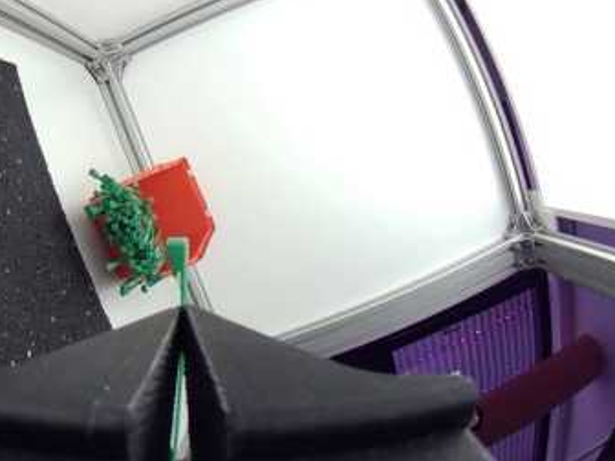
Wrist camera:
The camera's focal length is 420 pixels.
measured depth of point (x=211, y=198) - 83.4 cm
measured depth of point (x=114, y=238) - 43.2 cm
measured depth of point (x=504, y=306) - 275.5 cm
measured depth of point (x=480, y=13) - 72.6 cm
measured depth of point (x=244, y=134) - 82.1 cm
measured depth of point (x=275, y=156) - 83.3 cm
